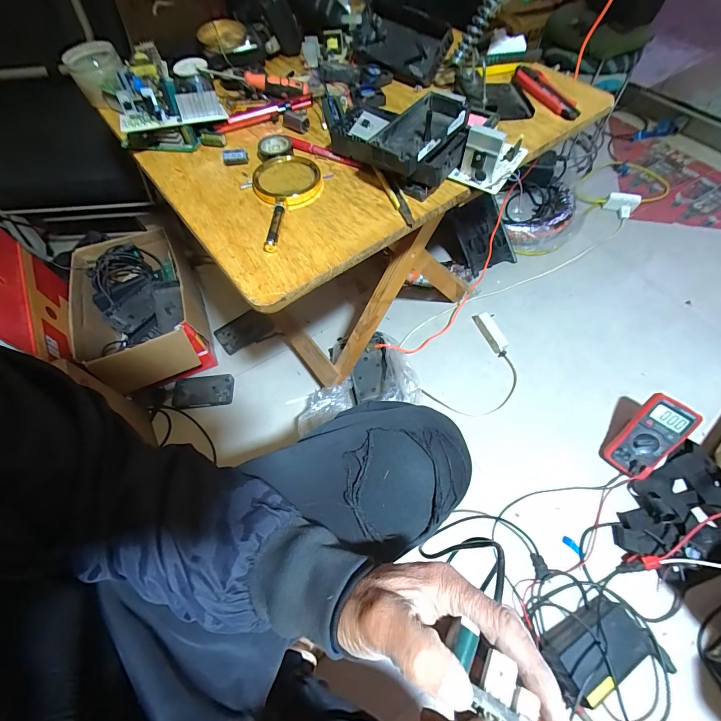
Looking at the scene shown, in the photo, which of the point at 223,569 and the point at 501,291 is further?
the point at 501,291

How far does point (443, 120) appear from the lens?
446 mm

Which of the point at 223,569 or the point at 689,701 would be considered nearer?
the point at 223,569

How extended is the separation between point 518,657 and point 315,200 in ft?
1.595

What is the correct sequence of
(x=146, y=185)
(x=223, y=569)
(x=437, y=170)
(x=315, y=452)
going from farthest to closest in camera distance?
(x=146, y=185) → (x=437, y=170) → (x=315, y=452) → (x=223, y=569)

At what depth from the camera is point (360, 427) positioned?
0.363 meters

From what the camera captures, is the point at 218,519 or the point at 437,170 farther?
the point at 437,170

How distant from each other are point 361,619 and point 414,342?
0.808 metres

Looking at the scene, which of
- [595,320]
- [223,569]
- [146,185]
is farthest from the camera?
[595,320]

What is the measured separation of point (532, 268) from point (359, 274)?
0.535 metres

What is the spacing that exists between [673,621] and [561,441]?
14.35 inches

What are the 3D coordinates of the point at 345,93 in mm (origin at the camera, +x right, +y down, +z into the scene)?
(-23, -424, 557)

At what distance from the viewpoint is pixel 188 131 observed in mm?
499

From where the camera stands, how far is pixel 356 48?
0.614 metres

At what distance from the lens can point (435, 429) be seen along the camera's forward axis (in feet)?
1.134

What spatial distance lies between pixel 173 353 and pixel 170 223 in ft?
1.429

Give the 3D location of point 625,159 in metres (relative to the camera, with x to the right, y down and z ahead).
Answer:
(0.975, -0.740, 1.291)

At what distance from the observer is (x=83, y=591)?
275 millimetres

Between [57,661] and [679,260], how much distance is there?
1.535 meters

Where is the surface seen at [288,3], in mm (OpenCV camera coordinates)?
(-111, -552, 541)

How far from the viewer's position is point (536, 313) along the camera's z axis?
39.76 inches

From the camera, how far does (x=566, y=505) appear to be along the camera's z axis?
2.519ft

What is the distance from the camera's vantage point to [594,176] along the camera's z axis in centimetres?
127.2
